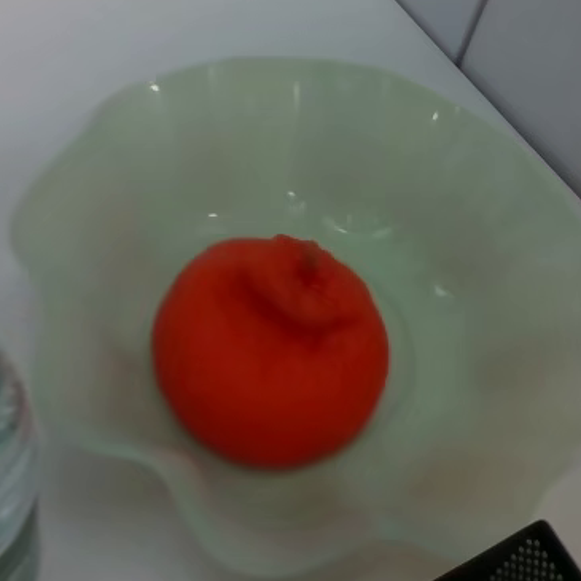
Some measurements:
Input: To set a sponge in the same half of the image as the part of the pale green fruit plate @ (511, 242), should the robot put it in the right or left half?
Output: Right.
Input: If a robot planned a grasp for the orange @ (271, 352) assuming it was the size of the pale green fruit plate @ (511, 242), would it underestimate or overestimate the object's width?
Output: Overestimate.
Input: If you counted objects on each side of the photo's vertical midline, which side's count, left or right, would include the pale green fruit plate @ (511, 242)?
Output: Right.
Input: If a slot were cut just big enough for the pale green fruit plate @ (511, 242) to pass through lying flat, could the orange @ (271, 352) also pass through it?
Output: Yes.
